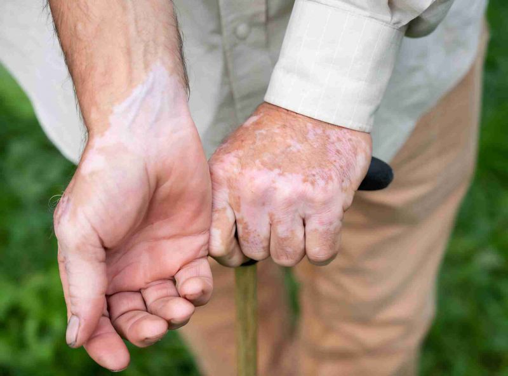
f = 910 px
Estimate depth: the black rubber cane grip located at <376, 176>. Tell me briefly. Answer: About 62.9 centimetres.
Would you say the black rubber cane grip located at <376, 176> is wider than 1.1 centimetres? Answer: yes
